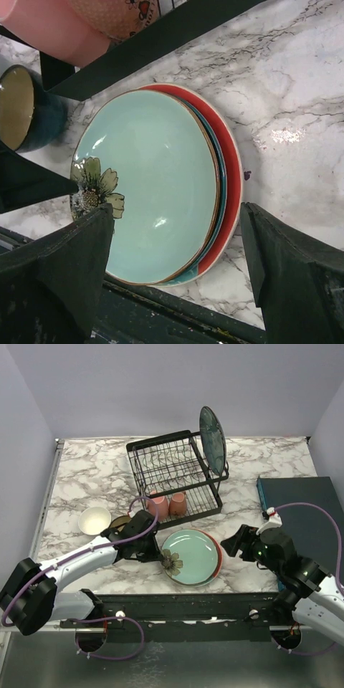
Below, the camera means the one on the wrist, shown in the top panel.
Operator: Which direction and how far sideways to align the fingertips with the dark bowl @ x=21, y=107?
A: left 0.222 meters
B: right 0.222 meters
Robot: A
